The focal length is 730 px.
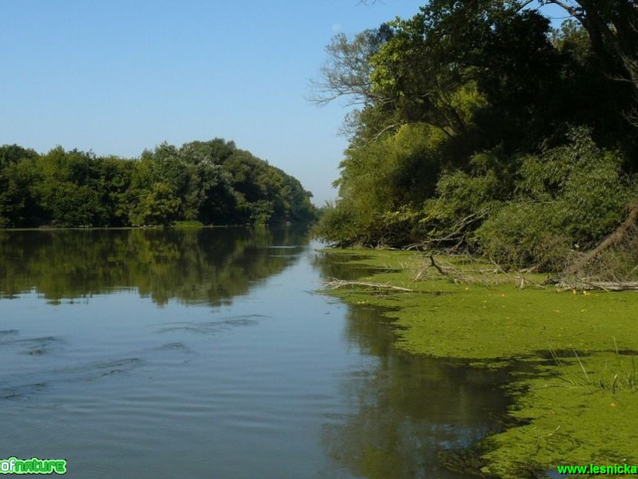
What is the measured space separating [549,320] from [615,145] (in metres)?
9.15

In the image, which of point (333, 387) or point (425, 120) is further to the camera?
point (425, 120)

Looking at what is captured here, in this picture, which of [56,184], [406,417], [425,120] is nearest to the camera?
[406,417]

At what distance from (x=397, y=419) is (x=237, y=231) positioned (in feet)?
212

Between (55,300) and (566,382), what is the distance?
11241mm

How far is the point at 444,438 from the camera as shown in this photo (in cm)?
627

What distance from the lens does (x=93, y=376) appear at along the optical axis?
8575 millimetres

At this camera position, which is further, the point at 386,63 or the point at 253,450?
the point at 386,63

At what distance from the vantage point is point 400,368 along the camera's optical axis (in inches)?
354

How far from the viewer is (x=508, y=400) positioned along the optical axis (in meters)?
7.41

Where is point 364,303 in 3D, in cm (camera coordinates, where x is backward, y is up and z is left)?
(-1500, -131, -93)

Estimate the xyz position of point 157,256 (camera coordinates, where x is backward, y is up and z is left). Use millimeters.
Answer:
(-30386, -721, 6707)

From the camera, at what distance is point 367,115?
30.3m

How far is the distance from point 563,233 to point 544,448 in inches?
494

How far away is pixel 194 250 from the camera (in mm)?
35689

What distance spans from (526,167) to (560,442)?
1569 cm

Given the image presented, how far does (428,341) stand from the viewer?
10658mm

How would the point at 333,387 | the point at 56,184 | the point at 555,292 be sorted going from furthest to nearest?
the point at 56,184
the point at 555,292
the point at 333,387

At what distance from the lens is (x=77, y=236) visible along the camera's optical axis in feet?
166

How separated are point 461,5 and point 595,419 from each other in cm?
1500

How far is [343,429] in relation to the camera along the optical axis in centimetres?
662

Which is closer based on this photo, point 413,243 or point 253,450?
point 253,450

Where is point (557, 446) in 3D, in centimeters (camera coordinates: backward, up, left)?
(-590, -166, -191)
